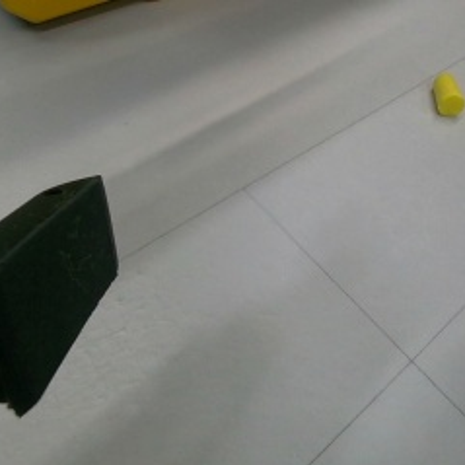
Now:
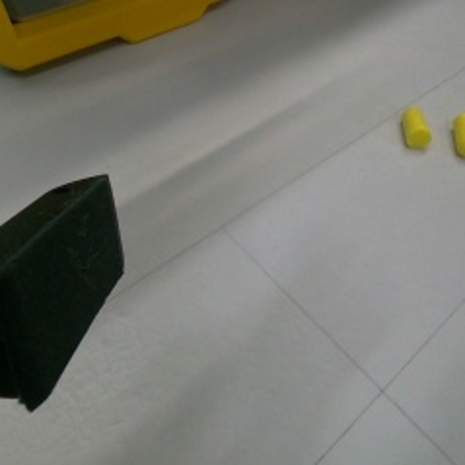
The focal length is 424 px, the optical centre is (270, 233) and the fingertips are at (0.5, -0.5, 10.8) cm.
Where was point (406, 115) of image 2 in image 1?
[438, 82]
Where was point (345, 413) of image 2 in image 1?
[373, 381]
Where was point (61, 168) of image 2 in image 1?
[77, 123]
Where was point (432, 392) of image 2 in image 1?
[463, 362]
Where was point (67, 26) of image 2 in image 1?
out of view
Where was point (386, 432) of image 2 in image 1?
[414, 401]
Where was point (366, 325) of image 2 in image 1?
[395, 293]
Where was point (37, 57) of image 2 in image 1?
[54, 10]
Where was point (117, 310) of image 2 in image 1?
[134, 268]
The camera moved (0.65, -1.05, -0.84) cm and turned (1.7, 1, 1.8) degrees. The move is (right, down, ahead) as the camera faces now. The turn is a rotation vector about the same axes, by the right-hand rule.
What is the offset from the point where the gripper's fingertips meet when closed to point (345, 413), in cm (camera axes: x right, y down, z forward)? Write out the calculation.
Match in image 1: (373, 381)
Lens distortion: small
Without the rotation = (373, 381) rotated by (-1.7, -1, -1.8) degrees = (371, 391)
Shift in x = 371 - 345 = 26 px
Pixels from centre = 371 - 270 = 101 px
Depth = (focal length × move right - pixels from centre × move ahead) / shift = (424 × 0.65 - 101 × (-0.84)) / 26 = (275.6 - (-84.84)) / 26 = 360.44 / 26 = 13.9 cm
Right of the camera = (x - centre x) × depth / focal length = (345 - 270) × 13.9 / 424 = 2.5 cm
Down from the camera = (y - centre y) × depth / focal length = (413 - 233) × 13.9 / 424 = 5.9 cm
From the fingertips = (right, down, depth) - fingertips = (2.5, 5.9, 13.9) - (0.5, -0.5, 10.8) = (2.0, 6.4, 3.1) cm
Between the fingers? no
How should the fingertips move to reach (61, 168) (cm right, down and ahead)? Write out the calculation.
Match in image 1: (77, 123)
Lens distortion: small
Without the rotation = (77, 123) rotated by (-1.7, -1, -1.8) degrees = (66, 142)
Shift in y = 142 - 168 = -26 px
Pixels from centre = 142 - 233 = -91 px
Depth = (focal length × move down - pixels from centre × move ahead) / shift = (424 × (-1.05) - (-91) × (-0.84)) / (-26) = (-445.2 - 76.44) / (-26) = -521.64 / (-26) = 20.1 cm
Right of the camera = (x - centre x) × depth / focal length = (61 - 270) × 20.1 / 424 = -9.9 cm
Down from the camera = (y - centre y) × depth / focal length = (168 - 233) × 20.1 / 424 = -3.1 cm
From the fingertips = (right, down, depth) - fingertips = (-9.9, -3.1, 20.1) - (0.5, -0.5, 10.8) = (-10.4, -2.6, 9.3) cm
Between the fingers? no
